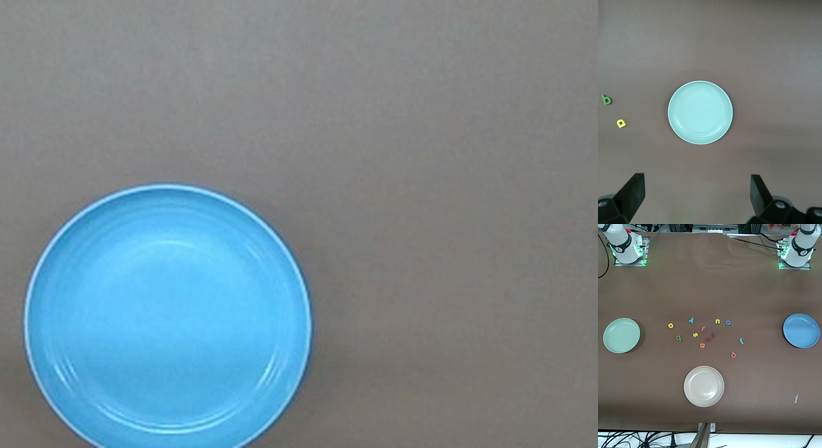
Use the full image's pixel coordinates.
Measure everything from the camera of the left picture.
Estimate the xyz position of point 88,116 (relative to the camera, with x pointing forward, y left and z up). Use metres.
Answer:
(0.559, 0.144, 0.073)

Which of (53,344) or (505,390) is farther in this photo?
(505,390)

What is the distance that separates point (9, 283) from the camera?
55.8cm

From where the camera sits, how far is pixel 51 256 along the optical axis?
541 mm

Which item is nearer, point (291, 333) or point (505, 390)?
point (291, 333)

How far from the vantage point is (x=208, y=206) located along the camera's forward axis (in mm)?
556

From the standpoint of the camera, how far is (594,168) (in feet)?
1.971

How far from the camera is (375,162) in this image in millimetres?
583

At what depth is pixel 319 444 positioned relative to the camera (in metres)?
0.590

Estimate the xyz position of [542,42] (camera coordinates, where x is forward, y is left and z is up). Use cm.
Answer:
(59.1, -16.5, 12.1)

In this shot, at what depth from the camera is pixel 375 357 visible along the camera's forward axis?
0.591 meters

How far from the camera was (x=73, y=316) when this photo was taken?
1.826ft

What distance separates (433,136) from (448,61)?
0.051 metres

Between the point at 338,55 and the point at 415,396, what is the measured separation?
0.248 metres

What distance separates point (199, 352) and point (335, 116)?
19.0 cm

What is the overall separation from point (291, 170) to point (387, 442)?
212 millimetres
